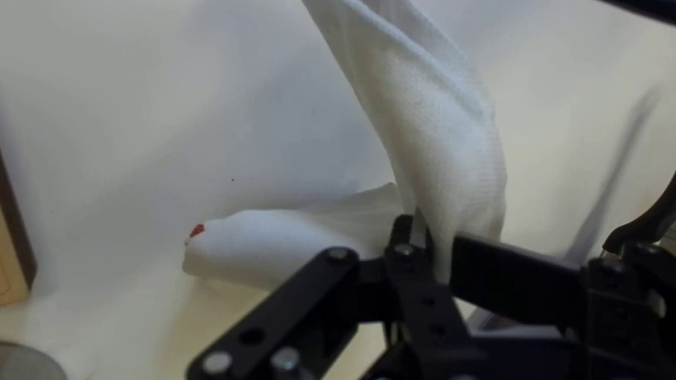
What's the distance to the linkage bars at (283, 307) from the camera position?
4 in
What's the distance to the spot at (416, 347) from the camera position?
3 in
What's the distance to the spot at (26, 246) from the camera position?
10 in
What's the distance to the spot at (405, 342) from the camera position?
4 in
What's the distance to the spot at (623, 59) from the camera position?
17 in
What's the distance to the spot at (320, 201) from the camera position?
13 in
